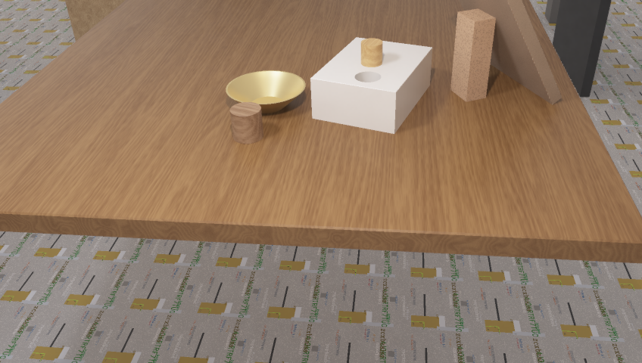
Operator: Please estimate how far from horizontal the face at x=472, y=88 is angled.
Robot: 90°
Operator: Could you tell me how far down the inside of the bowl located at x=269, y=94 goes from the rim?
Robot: 28 millimeters
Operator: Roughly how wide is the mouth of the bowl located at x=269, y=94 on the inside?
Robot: 111 millimeters
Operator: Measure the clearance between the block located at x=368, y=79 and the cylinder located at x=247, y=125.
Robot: 77 millimeters
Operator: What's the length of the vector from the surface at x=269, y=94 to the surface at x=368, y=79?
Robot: 163 millimeters
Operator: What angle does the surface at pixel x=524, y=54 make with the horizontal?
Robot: 59°
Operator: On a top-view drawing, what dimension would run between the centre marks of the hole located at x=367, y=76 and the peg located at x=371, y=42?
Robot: 48 millimeters
